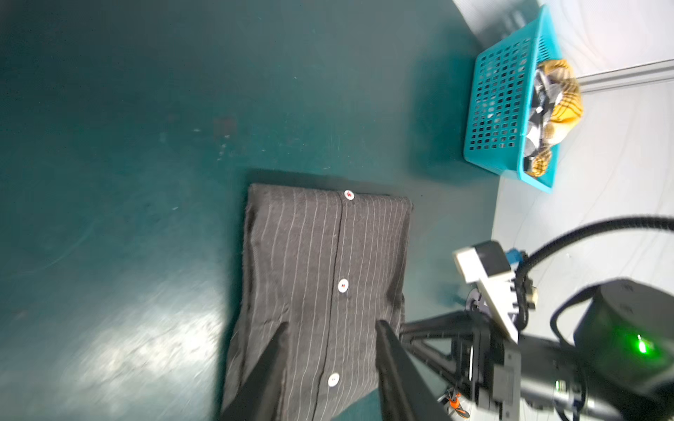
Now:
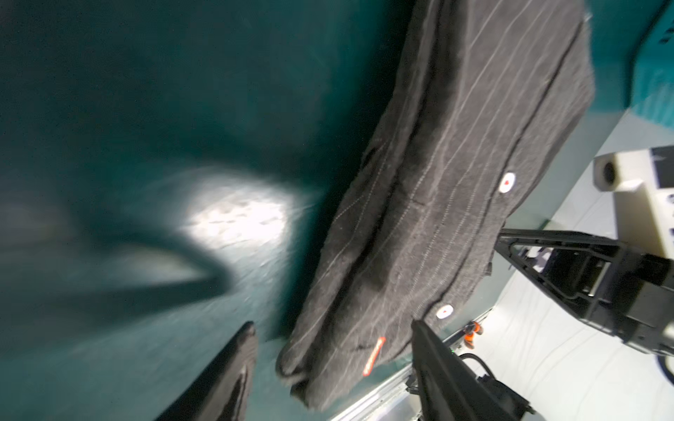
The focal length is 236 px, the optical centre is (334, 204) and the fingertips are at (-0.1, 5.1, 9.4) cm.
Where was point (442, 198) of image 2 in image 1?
[297, 307]
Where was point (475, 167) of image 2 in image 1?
[309, 287]
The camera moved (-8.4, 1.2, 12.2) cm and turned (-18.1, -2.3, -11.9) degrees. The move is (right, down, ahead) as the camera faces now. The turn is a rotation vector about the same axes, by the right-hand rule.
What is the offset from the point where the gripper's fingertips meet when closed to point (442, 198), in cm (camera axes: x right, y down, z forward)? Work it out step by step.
In image 1: (297, 307)
Lens distortion: small
With the camera's turn undone = (297, 307) rotated by (18.1, 2.3, 11.9) degrees = (298, 219)
Shift in x = 298 - 442 = -144 px
Pixels from centre = 298 - 334 = -36 px
Depth = (focal length × move right - pixels from centre × move ahead) / shift = (236 × (-8.4) - (-36) × 12.2) / (-144) = (-1982.4 - (-439.2)) / (-144) = -1543.2 / (-144) = 10.7 cm
Right of the camera = (x - centre x) × depth / focal length = (442 - 334) × 10.7 / 236 = 4.9 cm
Down from the camera = (y - centre y) × depth / focal length = (198 - 204) × 10.7 / 236 = -0.3 cm
From the fingertips = (right, down, depth) - fingertips = (4.9, -0.3, 10.7) - (-0.1, 5.1, 9.4) = (5.0, -5.4, 1.3) cm
Would the fingertips close on that exact spot? no
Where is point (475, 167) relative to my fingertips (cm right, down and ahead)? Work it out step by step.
In image 1: (309, 287)
Lens distortion: small
With the camera's turn undone = (309, 287) rotated by (18.1, 2.3, 11.9) degrees = (312, 204)
Shift in x = 312 - 475 = -163 px
Pixels from centre = 312 - 334 = -22 px
Depth = (focal length × move right - pixels from centre × move ahead) / shift = (236 × (-8.4) - (-22) × 12.2) / (-163) = (-1982.4 - (-268.4)) / (-163) = -1714 / (-163) = 10.5 cm
Right of the camera = (x - centre x) × depth / focal length = (475 - 334) × 10.5 / 236 = 6.3 cm
Down from the camera = (y - centre y) × depth / focal length = (167 - 204) × 10.5 / 236 = -1.6 cm
From the fingertips = (right, down, depth) - fingertips = (6.3, -1.6, 10.5) - (-0.1, 5.1, 9.4) = (6.4, -6.7, 1.1) cm
Would the fingertips close on that exact spot? no
